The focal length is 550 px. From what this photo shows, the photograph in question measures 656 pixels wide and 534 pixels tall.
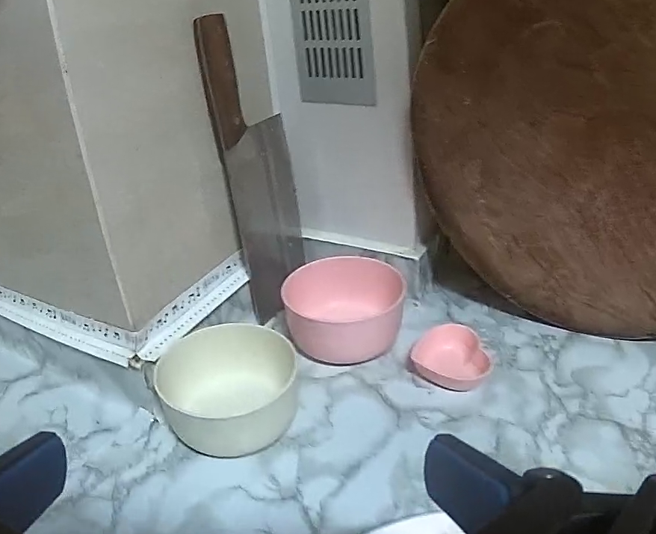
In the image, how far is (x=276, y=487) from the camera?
0.37 metres

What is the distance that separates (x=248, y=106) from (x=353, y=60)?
0.11 metres

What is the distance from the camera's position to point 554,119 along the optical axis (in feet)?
1.36

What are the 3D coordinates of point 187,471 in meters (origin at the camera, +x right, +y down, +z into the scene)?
(-0.103, 0.153, 0.387)

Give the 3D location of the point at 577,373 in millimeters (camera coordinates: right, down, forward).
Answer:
(228, 91, 460)

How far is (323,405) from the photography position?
448mm

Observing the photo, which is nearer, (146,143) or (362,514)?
(362,514)

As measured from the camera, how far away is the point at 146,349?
42.9cm

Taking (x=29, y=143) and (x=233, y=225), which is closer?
(x=29, y=143)

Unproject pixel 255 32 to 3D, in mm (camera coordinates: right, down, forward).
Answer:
(-63, -225, 496)

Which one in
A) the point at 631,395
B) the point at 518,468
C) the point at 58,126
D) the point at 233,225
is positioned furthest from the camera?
the point at 233,225

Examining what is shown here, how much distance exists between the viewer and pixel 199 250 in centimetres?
47.9

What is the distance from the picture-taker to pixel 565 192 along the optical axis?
443 millimetres

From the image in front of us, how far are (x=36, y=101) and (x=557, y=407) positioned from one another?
18.35 inches

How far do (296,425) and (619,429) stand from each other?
26.8 cm

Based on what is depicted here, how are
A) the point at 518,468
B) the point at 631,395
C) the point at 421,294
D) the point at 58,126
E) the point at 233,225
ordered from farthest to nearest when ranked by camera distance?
1. the point at 421,294
2. the point at 233,225
3. the point at 631,395
4. the point at 518,468
5. the point at 58,126

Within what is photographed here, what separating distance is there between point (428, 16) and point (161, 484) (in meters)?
0.46

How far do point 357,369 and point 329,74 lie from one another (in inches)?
10.69

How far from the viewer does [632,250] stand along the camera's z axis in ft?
1.45

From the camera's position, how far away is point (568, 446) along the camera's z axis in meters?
0.39

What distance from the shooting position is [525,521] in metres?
0.07

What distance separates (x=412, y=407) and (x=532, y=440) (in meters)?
0.10
